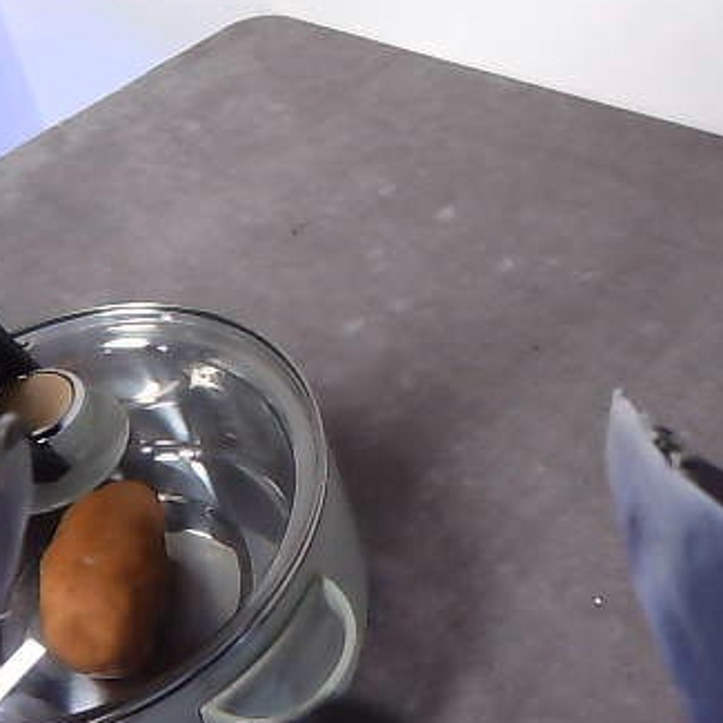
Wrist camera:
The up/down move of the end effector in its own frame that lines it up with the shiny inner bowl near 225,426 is 21.2 cm down.
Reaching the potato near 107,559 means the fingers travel 9.9 cm to the left, 22.7 cm down and 26.3 cm forward.
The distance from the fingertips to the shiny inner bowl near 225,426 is 41.7 cm.
